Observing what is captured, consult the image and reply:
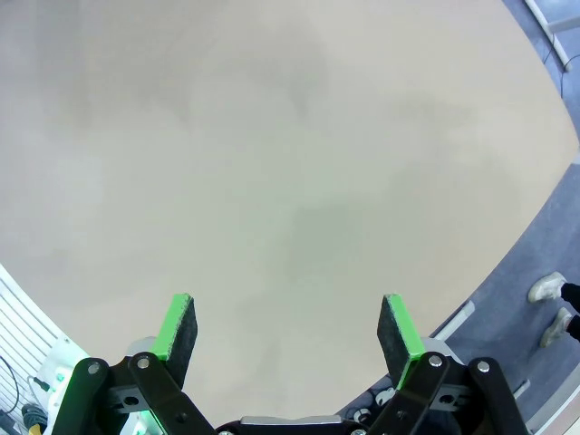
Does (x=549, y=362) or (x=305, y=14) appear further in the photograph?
(x=549, y=362)

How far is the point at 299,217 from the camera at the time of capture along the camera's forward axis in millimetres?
287

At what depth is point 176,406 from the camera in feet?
0.23

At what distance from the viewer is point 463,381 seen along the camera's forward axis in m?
0.09

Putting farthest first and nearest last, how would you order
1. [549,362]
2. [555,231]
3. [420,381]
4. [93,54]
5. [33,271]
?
[549,362] > [555,231] > [33,271] > [93,54] > [420,381]

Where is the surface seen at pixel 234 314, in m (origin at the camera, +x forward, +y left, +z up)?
(0.301, 0.054, -0.085)

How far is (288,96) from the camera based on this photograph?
0.26 meters

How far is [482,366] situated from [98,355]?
0.36m

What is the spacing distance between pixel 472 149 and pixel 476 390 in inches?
10.94

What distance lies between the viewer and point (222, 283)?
293 millimetres

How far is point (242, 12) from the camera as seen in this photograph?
241 millimetres

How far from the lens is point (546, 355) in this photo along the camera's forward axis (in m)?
1.55

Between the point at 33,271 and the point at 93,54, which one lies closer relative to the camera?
the point at 93,54

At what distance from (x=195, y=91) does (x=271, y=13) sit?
0.10 meters

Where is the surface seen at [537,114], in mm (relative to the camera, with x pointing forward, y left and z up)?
(291, -287, 127)

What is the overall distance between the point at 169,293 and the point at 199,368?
9.1cm

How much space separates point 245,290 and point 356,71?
22.2 cm

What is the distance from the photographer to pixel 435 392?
76 millimetres

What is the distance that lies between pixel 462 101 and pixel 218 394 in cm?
39.9

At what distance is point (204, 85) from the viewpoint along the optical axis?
9.93 inches

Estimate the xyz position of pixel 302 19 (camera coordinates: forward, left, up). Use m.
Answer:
(0.248, -0.010, 0.178)

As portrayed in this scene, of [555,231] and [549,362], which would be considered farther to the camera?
[549,362]

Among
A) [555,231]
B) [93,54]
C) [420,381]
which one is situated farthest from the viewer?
[555,231]
